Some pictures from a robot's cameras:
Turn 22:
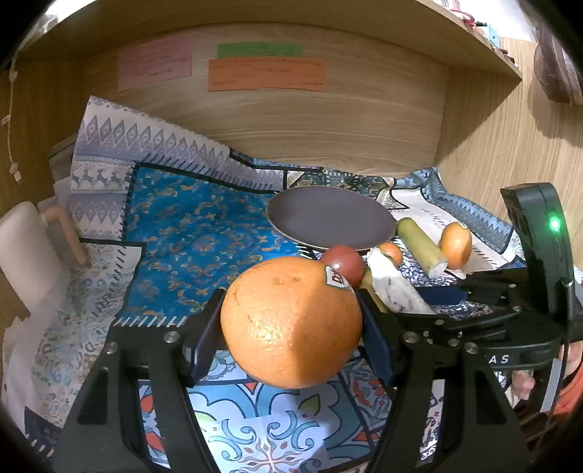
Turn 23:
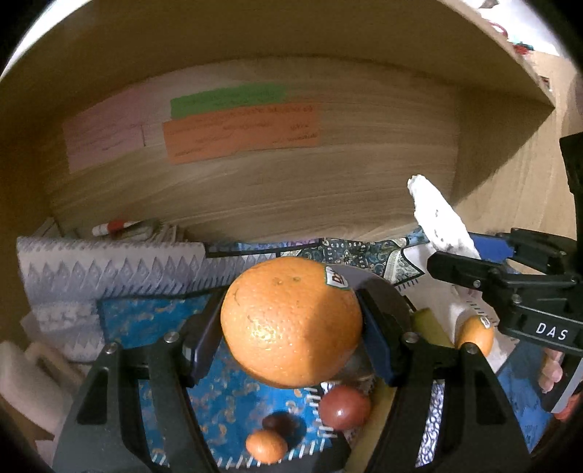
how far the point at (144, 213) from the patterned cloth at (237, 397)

about 10.8 inches

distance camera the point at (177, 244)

about 9.1 inches

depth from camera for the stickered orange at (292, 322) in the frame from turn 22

about 3.0 inches

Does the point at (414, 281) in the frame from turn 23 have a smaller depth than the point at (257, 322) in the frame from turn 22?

no

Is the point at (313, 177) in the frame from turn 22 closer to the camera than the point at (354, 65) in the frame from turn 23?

no

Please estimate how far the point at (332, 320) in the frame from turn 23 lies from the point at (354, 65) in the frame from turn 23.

about 12.6 inches

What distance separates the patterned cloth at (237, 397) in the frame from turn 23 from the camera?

about 7.5 inches

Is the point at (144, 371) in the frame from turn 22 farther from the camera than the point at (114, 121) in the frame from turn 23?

no

